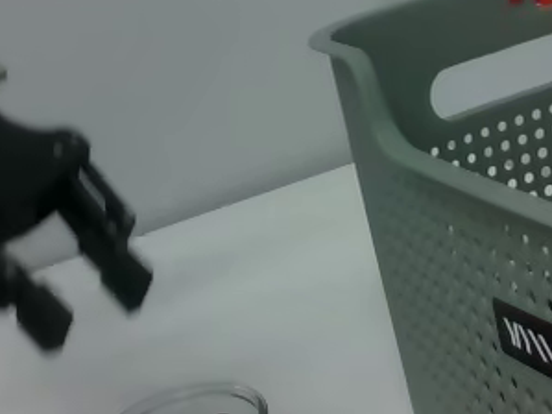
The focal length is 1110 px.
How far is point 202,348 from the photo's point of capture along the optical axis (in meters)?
0.681

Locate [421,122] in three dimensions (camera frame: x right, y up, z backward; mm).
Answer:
(71, 41, -545)

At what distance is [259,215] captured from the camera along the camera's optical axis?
2.871ft

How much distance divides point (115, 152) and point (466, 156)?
0.398m

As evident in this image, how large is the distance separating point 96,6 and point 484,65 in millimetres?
304

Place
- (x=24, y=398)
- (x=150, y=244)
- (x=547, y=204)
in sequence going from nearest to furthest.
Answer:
(x=547, y=204) < (x=24, y=398) < (x=150, y=244)

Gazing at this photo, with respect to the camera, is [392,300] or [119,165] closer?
[392,300]

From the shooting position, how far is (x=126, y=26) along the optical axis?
86.2cm

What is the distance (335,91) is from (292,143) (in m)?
0.057

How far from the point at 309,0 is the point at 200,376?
37.9cm

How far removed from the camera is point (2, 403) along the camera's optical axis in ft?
2.204

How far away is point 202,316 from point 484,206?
1.215ft

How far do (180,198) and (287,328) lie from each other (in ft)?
0.861

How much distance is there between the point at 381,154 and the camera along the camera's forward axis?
0.449 m

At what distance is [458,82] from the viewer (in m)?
0.904

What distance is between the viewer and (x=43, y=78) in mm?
852

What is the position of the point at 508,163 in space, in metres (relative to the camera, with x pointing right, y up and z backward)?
(0.118, 0.022, -0.570)

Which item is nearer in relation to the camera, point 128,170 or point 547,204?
point 547,204

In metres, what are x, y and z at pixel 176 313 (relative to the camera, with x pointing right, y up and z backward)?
(-0.065, -0.069, -0.738)

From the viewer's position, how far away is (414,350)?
50.7 cm

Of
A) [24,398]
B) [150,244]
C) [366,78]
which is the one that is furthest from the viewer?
[150,244]

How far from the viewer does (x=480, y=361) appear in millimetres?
438

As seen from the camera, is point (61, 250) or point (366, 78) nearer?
point (366, 78)
